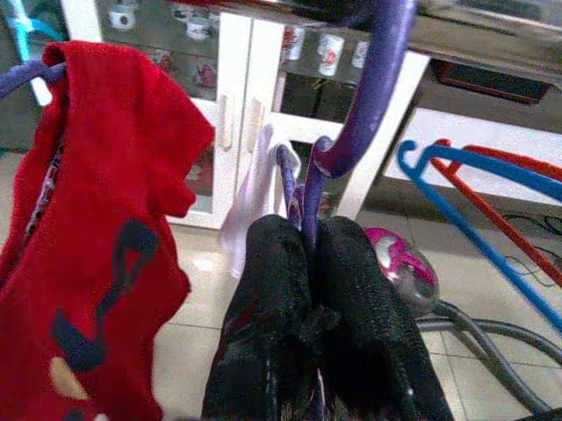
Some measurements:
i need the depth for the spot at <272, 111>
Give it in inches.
32.9

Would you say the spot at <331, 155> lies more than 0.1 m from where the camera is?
No.

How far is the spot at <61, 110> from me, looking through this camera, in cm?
20.9

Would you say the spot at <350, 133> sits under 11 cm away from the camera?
Yes.

